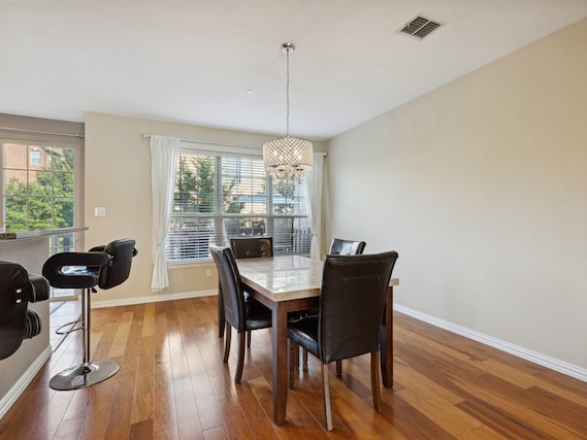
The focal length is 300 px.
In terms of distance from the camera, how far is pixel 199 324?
347cm

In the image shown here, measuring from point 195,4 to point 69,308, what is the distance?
4.04m

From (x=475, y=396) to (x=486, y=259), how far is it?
1.33 m

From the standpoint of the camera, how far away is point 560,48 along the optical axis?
91.3 inches

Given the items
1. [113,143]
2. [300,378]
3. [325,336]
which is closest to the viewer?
[325,336]

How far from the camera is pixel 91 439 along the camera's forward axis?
1674 millimetres

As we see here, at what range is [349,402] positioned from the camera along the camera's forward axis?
1963mm

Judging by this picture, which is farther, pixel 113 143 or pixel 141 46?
pixel 113 143

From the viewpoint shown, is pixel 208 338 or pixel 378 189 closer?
pixel 208 338

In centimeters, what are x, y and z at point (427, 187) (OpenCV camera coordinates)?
(157, -38, 351)

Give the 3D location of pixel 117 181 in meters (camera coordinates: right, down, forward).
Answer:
(-2.43, -0.53, 4.25)

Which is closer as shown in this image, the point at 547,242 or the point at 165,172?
the point at 547,242

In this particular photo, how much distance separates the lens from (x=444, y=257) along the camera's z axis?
330 centimetres

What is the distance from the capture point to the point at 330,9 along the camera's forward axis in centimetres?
210

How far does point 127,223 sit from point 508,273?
4.55 m

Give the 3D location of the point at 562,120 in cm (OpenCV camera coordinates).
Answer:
(210, -78, 231)

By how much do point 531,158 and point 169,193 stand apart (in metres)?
4.25

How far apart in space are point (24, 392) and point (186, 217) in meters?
2.84

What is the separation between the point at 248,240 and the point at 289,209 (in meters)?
1.95

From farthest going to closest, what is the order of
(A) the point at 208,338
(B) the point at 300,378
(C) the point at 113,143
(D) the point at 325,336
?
(C) the point at 113,143, (A) the point at 208,338, (B) the point at 300,378, (D) the point at 325,336

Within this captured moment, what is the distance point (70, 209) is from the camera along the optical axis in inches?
177

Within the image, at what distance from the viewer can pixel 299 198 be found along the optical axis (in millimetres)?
5460

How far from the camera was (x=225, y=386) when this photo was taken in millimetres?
2172
